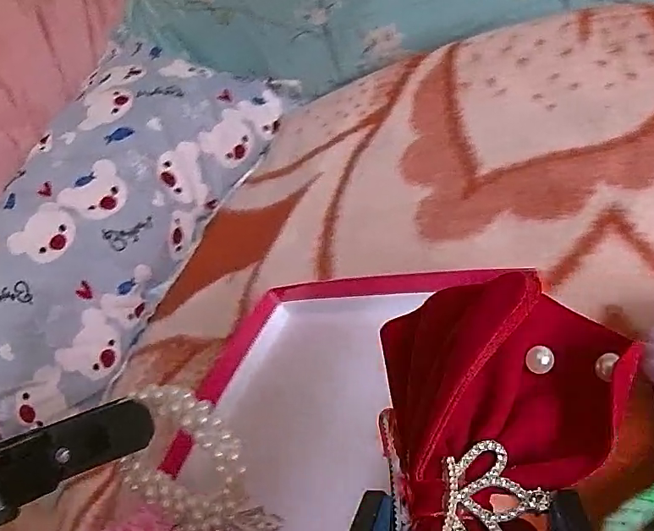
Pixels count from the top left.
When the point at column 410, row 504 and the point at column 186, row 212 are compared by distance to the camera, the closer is the point at column 410, row 504.
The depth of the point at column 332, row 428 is twenty-nine centimetres.
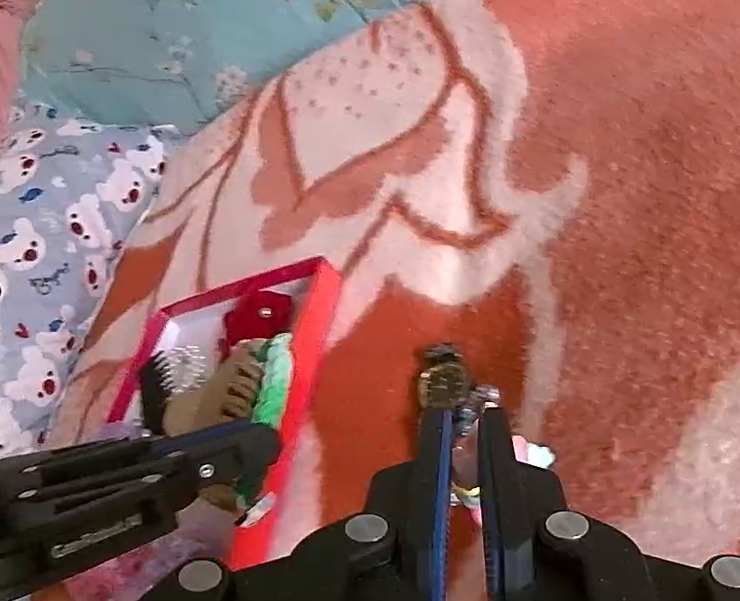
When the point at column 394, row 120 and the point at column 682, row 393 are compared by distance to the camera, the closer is the point at column 682, row 393.
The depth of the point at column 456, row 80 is forty-four centimetres.
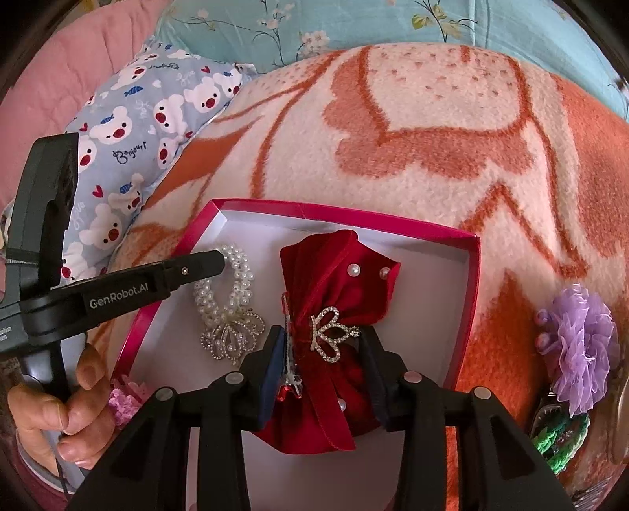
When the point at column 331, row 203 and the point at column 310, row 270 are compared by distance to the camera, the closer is the point at column 310, row 270.
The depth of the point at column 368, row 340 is eleven centimetres.
